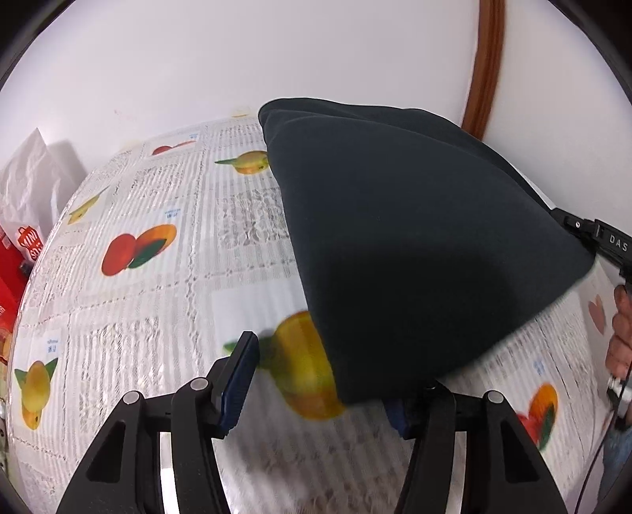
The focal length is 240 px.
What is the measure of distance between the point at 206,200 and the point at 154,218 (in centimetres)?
5.7

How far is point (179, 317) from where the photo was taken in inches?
5.30

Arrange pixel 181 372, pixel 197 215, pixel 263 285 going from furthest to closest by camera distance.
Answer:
pixel 197 215
pixel 263 285
pixel 181 372

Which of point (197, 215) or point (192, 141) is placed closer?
point (197, 215)

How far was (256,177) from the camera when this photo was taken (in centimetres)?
24.2

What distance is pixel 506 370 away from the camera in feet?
0.373

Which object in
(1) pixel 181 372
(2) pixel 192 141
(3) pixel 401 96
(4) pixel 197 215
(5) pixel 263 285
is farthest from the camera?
(3) pixel 401 96

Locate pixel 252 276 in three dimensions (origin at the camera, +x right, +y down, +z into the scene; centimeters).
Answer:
(-3.9, 0.2, 15.7)

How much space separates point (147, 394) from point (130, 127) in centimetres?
49.1

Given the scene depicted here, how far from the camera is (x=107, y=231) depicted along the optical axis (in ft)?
0.611

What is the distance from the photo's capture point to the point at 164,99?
0.992 ft

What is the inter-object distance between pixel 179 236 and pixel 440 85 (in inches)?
25.70

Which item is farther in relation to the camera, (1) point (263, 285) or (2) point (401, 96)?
(2) point (401, 96)

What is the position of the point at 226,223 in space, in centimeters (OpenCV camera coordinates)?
(-7.2, -4.2, 19.1)

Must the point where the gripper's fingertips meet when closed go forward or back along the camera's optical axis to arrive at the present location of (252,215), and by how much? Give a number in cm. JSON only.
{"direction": "forward", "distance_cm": 6.8}

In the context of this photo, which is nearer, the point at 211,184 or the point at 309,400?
the point at 309,400

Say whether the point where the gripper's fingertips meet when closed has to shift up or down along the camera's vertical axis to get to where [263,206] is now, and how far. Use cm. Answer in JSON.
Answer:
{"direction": "up", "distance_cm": 9.4}

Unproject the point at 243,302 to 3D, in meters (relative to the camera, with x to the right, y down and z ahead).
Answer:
(-0.042, 0.018, 0.144)

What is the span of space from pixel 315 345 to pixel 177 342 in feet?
0.269

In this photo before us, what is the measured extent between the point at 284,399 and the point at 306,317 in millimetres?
50

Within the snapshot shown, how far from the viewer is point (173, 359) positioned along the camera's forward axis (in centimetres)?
11.8

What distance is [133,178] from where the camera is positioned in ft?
0.820

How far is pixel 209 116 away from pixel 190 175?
8.95 inches

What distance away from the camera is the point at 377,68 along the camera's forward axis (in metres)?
0.361

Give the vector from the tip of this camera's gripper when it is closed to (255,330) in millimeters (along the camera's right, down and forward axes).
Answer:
(-32, -2, 2)

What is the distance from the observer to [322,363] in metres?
0.122

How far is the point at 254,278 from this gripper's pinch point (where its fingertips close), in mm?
55
